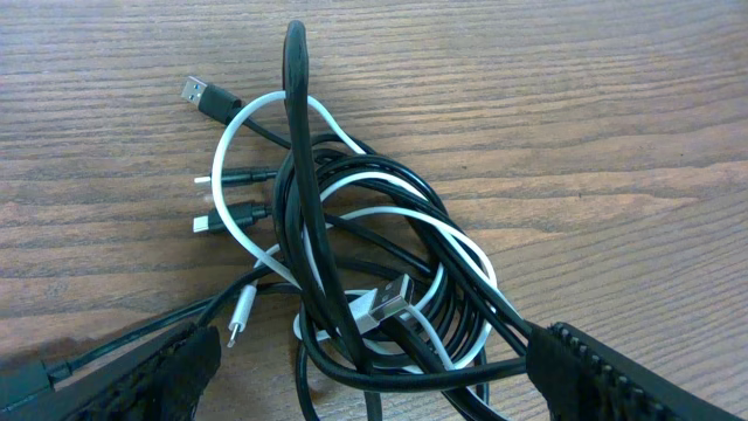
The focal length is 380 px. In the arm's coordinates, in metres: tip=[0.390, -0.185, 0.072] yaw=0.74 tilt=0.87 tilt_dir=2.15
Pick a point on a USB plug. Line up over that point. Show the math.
USB plug: pixel (210, 99)
Spot straight below the gripper: (366, 347)
Offset right in the image ≈ -0.070 m
Offset up in the image ≈ 0.117 m
Image right, in the arm's axes = (cos(yaw), sin(yaw)) = (cos(0.74), sin(0.74)) = (0.738, 0.674)
Image up, in the arm's axes = (-sin(yaw), cos(yaw)) = (-0.674, 0.738)
Move = offset right × image right + offset up × image up = -0.070 × (0.738, 0.674) + 0.117 × (-0.674, 0.738) = (-0.131, 0.039) m
Target = tip + move = (0.390, -0.185) + (-0.131, 0.039) = (0.259, -0.146) m
Distance to move = √((-0.131)² + 0.039²) = 0.137 m
Lined up to begin with (within 0.02 m)? 0.137 ≥ 0.02, so no
